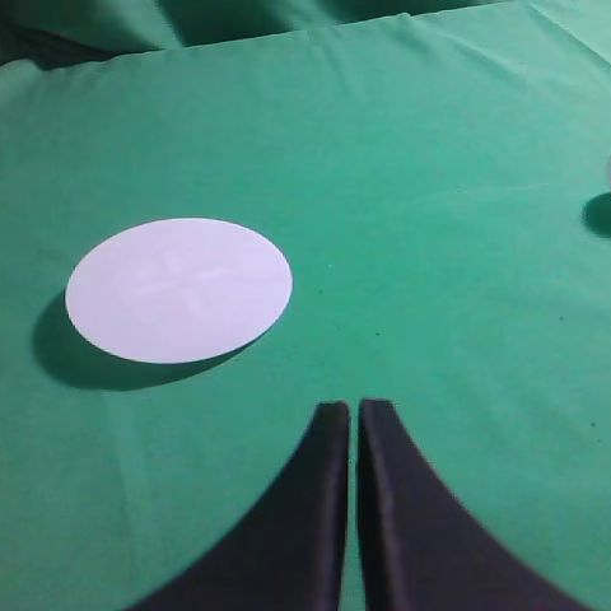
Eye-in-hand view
Question: gripper to the flat white round plate near (181, 287): go left or go right?
Answer: left

Question: how far is the flat white round plate near (181, 287) in front of gripper along the direction its pointing
Use cm. Digits only.
Answer: 22.0

